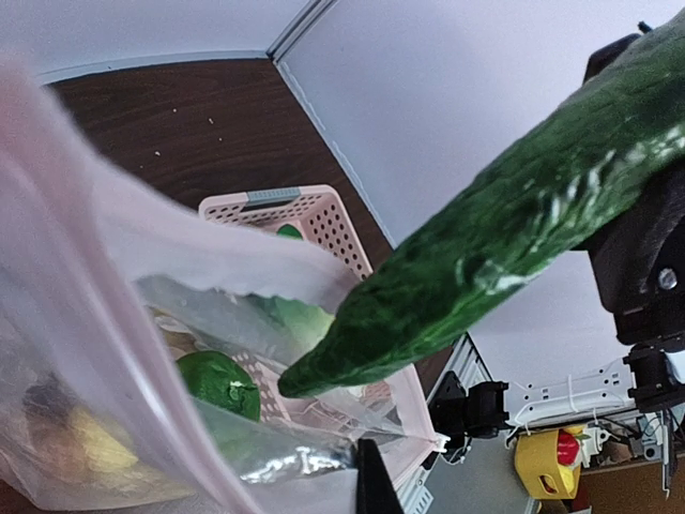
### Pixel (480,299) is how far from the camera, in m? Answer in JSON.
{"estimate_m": 0.075}

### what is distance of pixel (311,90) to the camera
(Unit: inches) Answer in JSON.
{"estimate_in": 26.6}

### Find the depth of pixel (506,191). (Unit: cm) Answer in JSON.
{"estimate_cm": 7.0}

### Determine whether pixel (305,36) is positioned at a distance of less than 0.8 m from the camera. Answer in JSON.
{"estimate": true}

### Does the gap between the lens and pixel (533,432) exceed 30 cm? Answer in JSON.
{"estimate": true}

